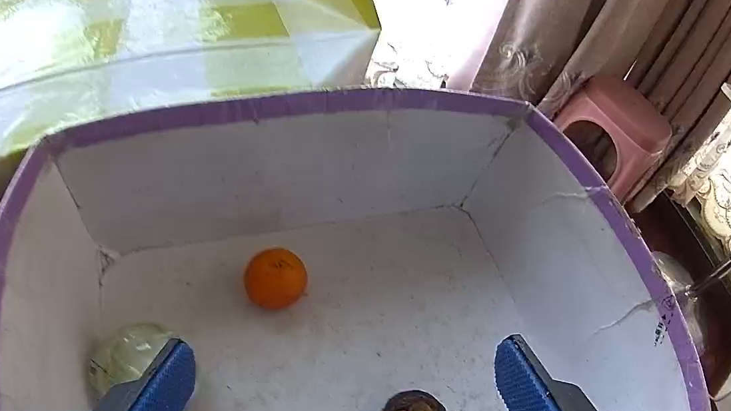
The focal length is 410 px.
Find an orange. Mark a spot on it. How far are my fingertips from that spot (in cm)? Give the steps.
Where the fingertips would meet: at (350, 346), depth ≈ 12.9 cm
Orange: at (276, 276), depth ≈ 23.5 cm
Ahead = object depth − fingertip depth = 23.5 − 12.9 = 10.6 cm
Right of the fingertips ≈ -4.2 cm
Down from the fingertips ≈ -1.1 cm
Total distance = √(ahead² + right² + down²) = √(10.6² + (-4.2)² + (-1.1)²) = 11.5 cm
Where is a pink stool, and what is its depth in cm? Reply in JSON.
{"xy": [635, 126], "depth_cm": 81.9}
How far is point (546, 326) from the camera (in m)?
0.27
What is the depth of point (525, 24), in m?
0.84
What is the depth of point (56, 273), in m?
0.17
